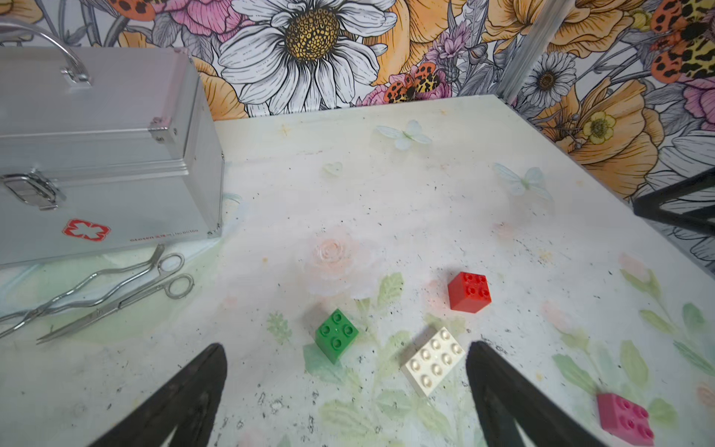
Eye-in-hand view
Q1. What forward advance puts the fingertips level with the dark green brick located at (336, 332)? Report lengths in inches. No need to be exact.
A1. 4 inches

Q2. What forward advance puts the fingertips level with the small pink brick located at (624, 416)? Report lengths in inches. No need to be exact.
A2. 3 inches

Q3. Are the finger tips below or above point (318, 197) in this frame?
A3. Below

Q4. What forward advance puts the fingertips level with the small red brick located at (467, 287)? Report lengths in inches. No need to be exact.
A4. 6 inches

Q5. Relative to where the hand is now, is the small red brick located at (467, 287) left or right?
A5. Right

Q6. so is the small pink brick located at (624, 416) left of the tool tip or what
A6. Nope

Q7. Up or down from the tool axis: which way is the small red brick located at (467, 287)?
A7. Down

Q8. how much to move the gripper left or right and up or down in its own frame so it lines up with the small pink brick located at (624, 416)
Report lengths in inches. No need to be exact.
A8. Right 11 inches and down 8 inches

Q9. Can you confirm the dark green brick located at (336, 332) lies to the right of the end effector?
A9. Nope

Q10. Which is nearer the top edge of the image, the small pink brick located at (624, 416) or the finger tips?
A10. The finger tips

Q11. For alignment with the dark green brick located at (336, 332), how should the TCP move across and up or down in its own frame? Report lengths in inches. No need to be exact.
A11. Left 1 inch and down 5 inches

